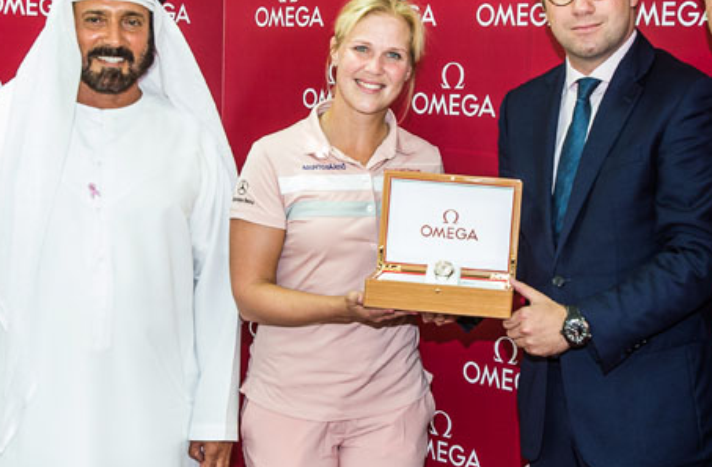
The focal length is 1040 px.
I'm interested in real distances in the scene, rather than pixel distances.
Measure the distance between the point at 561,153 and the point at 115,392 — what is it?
1415 millimetres

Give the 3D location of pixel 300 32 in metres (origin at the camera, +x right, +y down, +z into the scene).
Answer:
(-0.21, -0.77, 3.98)

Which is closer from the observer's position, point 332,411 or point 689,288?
point 689,288

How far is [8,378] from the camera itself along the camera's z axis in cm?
291

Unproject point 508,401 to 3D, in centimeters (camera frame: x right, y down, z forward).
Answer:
(51, 57, 347)

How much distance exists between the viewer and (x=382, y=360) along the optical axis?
298 cm

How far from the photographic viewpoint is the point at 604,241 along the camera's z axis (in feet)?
8.11

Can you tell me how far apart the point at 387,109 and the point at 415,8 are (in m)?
0.48

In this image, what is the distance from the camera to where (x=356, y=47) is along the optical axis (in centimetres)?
296

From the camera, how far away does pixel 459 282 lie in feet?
8.48

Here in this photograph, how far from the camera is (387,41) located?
2949 mm

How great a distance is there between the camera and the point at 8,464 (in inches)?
116

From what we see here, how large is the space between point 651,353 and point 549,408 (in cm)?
32

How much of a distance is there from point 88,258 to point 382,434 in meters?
0.96

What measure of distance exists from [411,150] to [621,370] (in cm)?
99

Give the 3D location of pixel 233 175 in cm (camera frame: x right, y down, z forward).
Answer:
(-37, -18, 318)

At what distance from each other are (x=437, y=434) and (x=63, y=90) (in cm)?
176

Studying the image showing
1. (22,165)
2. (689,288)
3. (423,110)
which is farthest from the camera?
(423,110)

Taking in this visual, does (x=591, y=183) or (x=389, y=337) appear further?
(x=389, y=337)

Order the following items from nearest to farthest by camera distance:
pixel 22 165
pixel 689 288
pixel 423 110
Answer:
pixel 689 288 → pixel 22 165 → pixel 423 110

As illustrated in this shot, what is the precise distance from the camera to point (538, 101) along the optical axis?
2.77 meters

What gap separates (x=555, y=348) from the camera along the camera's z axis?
247cm

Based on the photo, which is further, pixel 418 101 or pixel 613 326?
pixel 418 101
